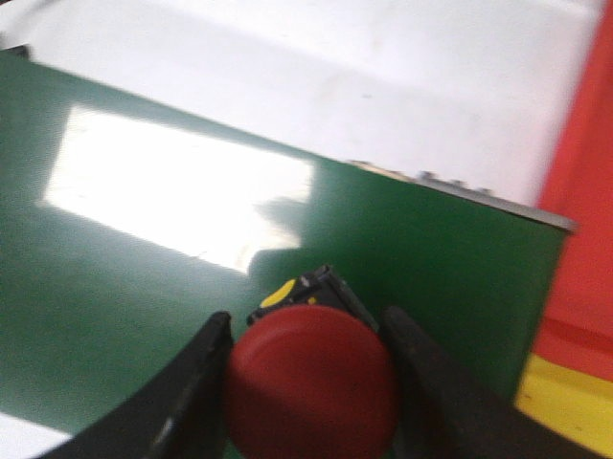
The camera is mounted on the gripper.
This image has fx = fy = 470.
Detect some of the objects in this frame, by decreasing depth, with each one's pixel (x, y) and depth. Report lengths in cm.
- yellow plastic object: [578, 406], 27.5 cm
- red plastic object: [576, 332], 26.6 cm
- dark green board: [126, 221], 21.0 cm
- yellow plastic object: [277, 296], 12.6 cm
- black and yellow object: [322, 286], 10.6 cm

